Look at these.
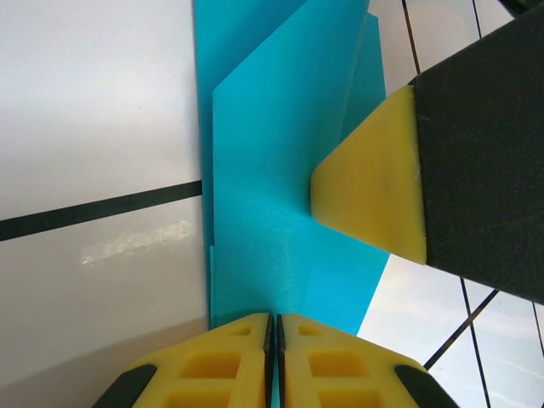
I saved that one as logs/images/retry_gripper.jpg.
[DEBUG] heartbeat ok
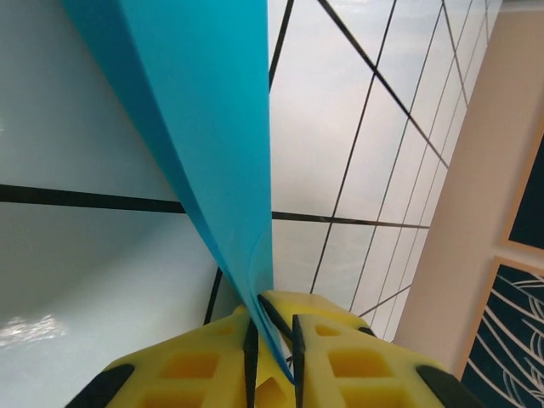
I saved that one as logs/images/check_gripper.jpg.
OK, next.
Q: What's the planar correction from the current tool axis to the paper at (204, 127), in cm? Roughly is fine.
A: 2 centimeters to the left, then 5 centimeters up
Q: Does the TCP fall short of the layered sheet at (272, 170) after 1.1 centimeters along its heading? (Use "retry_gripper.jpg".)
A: yes
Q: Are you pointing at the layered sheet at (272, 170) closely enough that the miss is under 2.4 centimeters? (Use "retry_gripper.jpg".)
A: no
